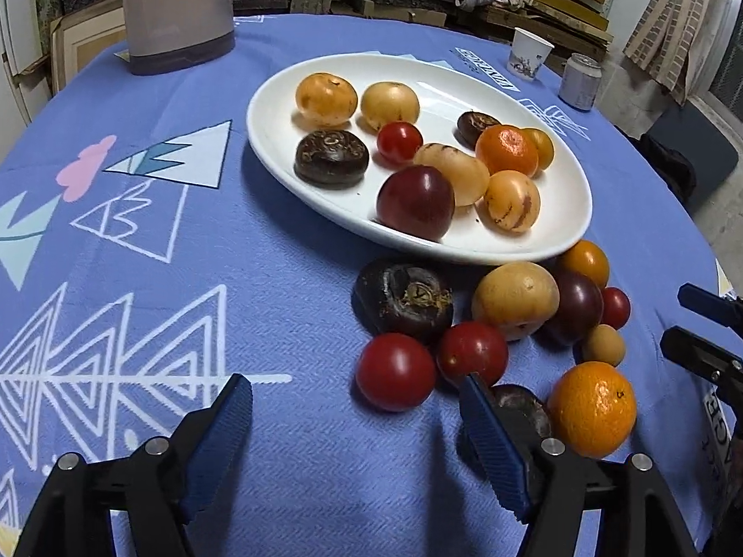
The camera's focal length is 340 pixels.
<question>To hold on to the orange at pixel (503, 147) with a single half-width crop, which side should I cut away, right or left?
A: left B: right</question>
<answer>A: left</answer>
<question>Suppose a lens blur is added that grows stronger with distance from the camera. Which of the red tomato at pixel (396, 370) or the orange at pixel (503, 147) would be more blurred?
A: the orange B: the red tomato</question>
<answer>A: the orange</answer>
